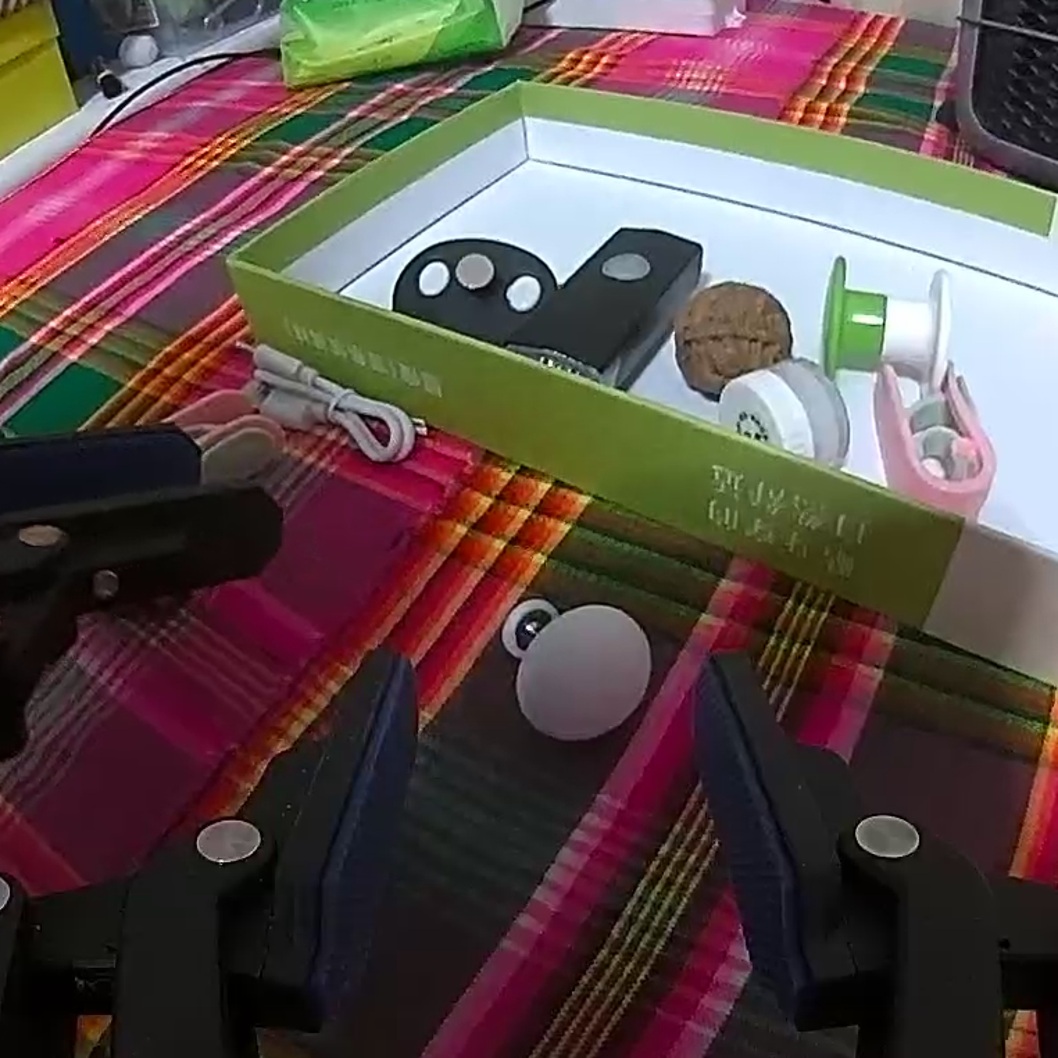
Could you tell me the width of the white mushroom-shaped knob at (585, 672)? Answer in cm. ~2.4 cm.
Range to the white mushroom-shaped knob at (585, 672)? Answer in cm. ~14.3 cm.
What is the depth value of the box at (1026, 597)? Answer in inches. ~5.4 in.
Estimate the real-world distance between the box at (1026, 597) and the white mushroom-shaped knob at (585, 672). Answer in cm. ~8.2 cm.
